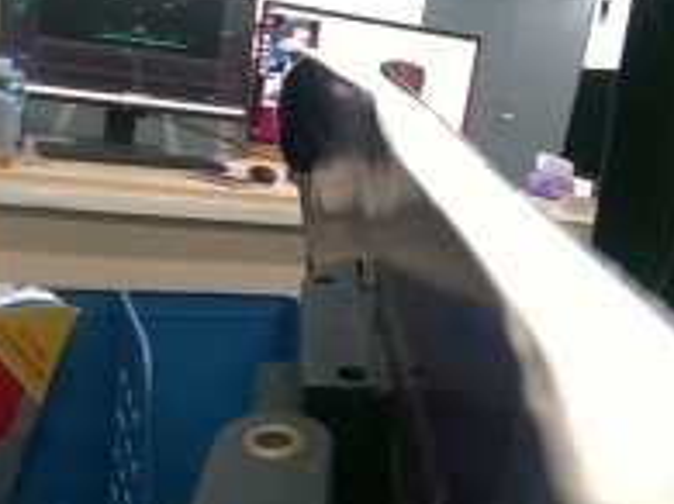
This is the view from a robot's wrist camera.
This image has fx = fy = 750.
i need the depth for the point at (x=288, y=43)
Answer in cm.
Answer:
That's 193.6 centimeters.
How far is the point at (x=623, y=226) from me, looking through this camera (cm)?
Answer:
Roughly 163.9 centimeters from the viewpoint.
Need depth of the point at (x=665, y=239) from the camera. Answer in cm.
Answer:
I'd estimate 161.8 centimeters.
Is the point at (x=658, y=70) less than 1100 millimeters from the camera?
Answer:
no
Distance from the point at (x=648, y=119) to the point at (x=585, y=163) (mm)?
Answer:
I'd say 822 millimeters.
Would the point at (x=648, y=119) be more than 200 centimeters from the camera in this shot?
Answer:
no
